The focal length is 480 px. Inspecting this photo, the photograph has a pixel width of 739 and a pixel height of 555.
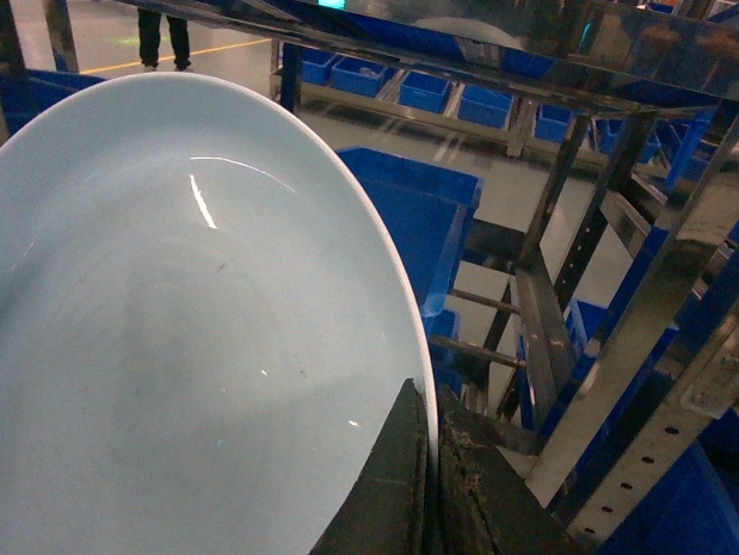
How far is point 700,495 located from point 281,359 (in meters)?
0.61

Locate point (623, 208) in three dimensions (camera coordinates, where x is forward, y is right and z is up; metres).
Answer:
(0.887, 0.477, 0.130)

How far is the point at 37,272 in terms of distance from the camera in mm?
145

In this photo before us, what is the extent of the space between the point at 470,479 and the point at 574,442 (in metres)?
0.47

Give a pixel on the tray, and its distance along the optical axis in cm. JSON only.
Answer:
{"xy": [183, 350], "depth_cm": 13.3}

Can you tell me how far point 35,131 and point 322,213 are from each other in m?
0.09

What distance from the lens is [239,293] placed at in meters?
0.13

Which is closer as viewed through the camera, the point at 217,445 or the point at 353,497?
the point at 353,497

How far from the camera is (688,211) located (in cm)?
33.6

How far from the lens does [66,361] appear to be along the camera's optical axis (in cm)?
14.2

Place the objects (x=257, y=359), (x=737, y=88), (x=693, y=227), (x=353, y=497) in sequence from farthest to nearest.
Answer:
(x=693, y=227) > (x=737, y=88) > (x=257, y=359) > (x=353, y=497)

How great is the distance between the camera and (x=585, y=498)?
0.57 metres

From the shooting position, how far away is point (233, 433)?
12.3 cm

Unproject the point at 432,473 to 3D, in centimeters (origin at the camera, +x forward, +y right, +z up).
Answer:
(8.3, 1.1, -3.5)

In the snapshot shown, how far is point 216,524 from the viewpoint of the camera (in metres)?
0.12

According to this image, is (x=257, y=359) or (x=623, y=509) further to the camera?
(x=623, y=509)

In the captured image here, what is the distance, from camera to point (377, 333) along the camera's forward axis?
0.10 metres

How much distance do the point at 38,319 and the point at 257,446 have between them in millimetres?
81
